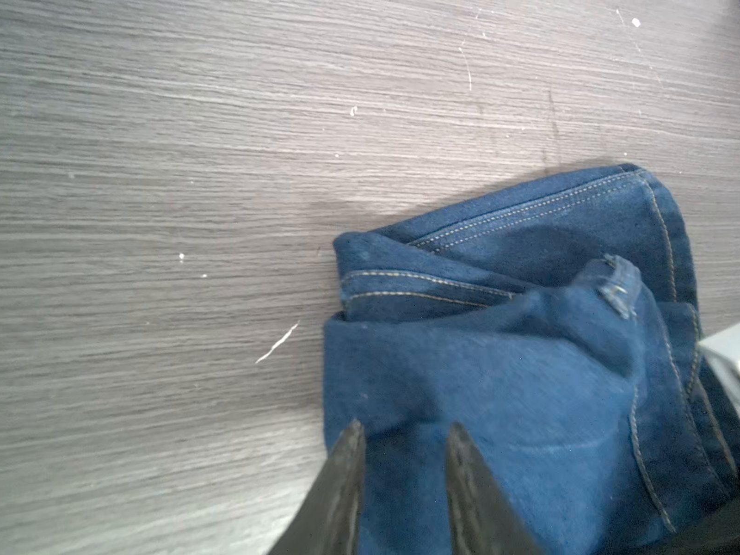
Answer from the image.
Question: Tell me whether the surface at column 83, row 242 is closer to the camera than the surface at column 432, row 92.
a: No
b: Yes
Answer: b

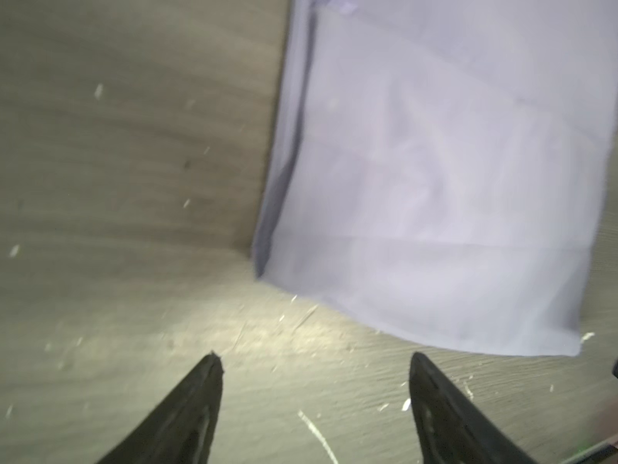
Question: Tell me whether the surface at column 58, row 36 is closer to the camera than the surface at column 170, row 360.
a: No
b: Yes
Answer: b

